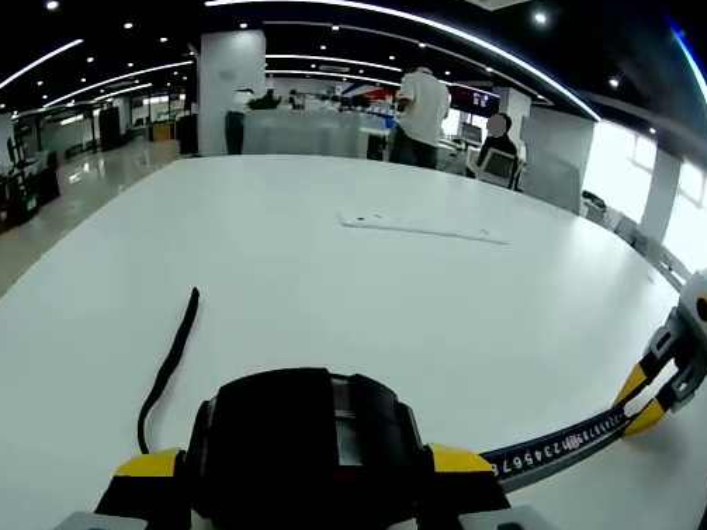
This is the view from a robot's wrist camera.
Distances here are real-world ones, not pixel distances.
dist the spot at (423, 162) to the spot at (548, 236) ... 2.90 meters.
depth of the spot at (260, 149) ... 1.11 meters.
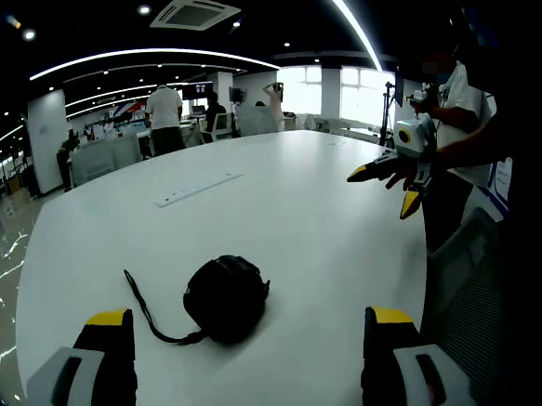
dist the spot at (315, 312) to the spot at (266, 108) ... 1.92 meters.
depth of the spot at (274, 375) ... 0.14 meters.
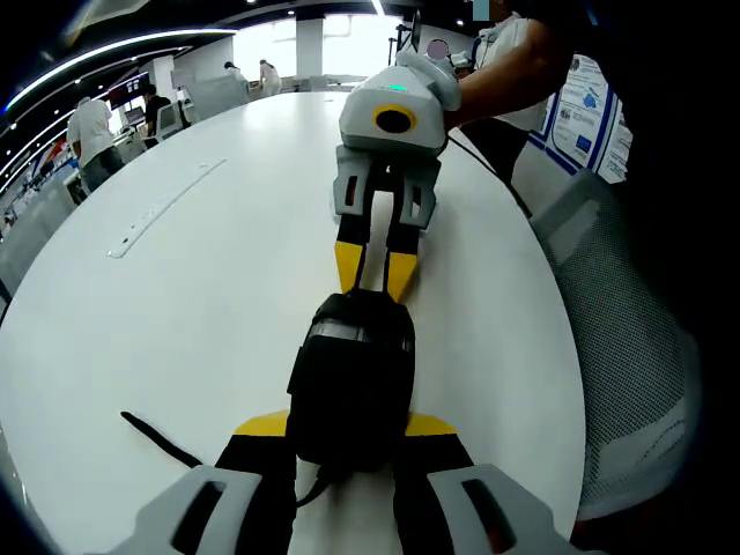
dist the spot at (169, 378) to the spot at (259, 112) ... 1.05 meters.
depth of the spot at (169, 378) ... 0.15 meters.
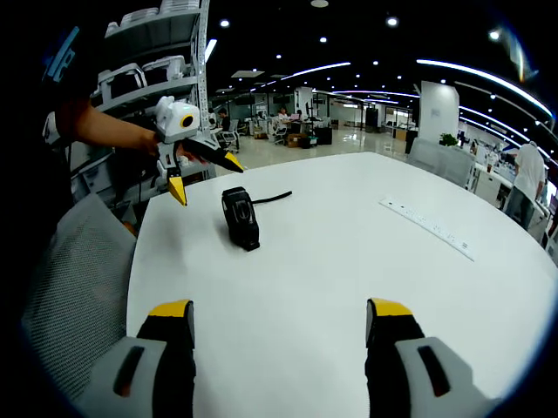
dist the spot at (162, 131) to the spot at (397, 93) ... 7.13 meters.
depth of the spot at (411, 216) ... 0.38 meters.
